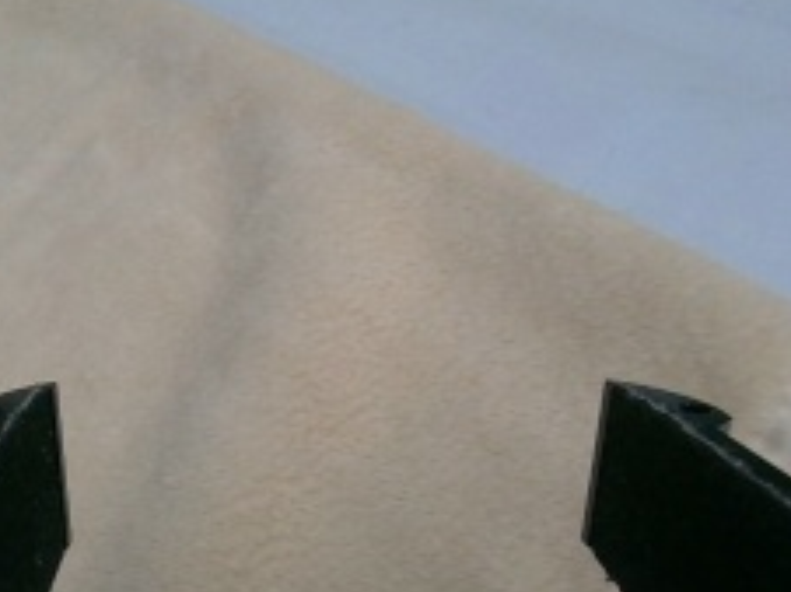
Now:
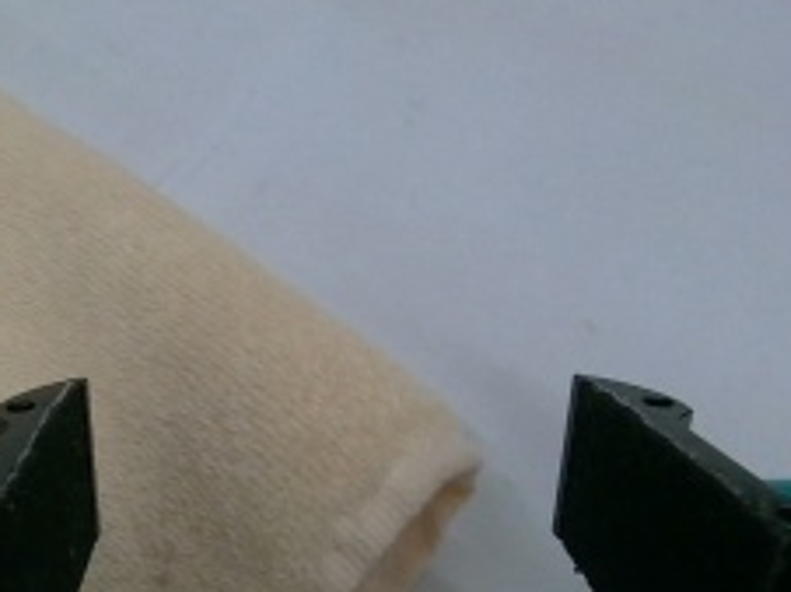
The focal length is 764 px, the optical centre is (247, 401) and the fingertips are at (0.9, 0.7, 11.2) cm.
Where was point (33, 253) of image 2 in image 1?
[489, 228]
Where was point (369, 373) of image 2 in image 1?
[771, 317]
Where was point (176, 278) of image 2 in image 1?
[618, 248]
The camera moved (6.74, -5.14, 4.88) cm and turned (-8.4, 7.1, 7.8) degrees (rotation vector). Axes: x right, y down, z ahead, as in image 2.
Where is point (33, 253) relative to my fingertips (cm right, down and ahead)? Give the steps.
Same point in image 1: (489, 228)
Lens distortion: small
Corrected for the turn = (489, 228) rotated by (8.4, -7.1, -7.8) degrees = (364, 87)
Shift in x = 364 - 33 = 331 px
Pixels from centre = 364 - 247 = 117 px
Depth = (focal length * move right - pixels from centre * move ahead) / shift = (764 * 6.74 - 117 * 4.88) / 331 = (5149.36 - 570.96) / 331 = 4578.4 / 331 = 13.8 cm
Right of the camera = (x - centre x) * depth / focal length = (33 - 247) * 13.8 / 764 = -3.9 cm
Down from the camera = (y - centre y) * depth / focal length = (253 - 401) * 13.8 / 764 = -2.7 cm
From the fingertips = (right, down, depth) - fingertips = (-3.9, -2.7, 13.8) - (0.9, 0.7, 11.2) = (-4.8, -3.4, 2.6) cm
Between the fingers? no
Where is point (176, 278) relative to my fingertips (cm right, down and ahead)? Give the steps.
Same point in image 1: (618, 248)
Lens distortion: small
Corrected for the turn = (618, 248) rotated by (8.4, -7.1, -7.8) degrees = (490, 95)
Shift in x = 490 - 176 = 314 px
Pixels from centre = 490 - 247 = 243 px
Depth = (focal length * move right - pixels from centre * move ahead) / shift = (764 * 6.74 - 243 * 4.88) / 314 = (5149.36 - 1185.84) / 314 = 3963.52 / 314 = 12.6 cm
Right of the camera = (x - centre x) * depth / focal length = (176 - 247) * 12.6 / 764 = -1.2 cm
Down from the camera = (y - centre y) * depth / focal length = (278 - 401) * 12.6 / 764 = -2.0 cm
From the fingertips = (right, down, depth) - fingertips = (-1.2, -2.0, 12.6) - (0.9, 0.7, 11.2) = (-2.1, -2.7, 1.4) cm
Between the fingers? no
